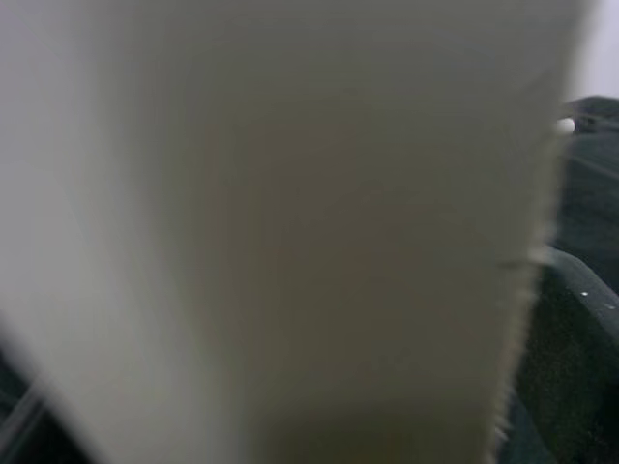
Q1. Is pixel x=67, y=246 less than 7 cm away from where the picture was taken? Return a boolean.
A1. false

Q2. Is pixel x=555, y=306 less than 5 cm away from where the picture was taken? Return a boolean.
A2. false

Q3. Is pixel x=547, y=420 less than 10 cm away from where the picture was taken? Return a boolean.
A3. true

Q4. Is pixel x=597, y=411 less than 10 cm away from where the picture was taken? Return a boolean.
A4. true

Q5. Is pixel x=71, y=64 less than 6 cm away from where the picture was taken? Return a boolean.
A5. false

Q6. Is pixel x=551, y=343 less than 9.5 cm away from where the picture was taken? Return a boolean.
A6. true

